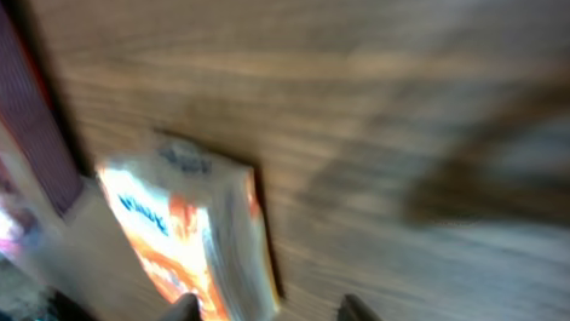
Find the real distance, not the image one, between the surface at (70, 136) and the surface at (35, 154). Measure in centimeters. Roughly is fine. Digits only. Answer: 3
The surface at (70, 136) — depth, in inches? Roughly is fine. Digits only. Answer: 8
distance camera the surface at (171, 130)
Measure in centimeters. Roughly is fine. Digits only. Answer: 14
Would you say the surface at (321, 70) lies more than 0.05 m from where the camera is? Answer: yes
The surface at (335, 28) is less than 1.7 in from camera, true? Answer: no
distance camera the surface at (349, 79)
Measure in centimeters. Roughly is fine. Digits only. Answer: 9
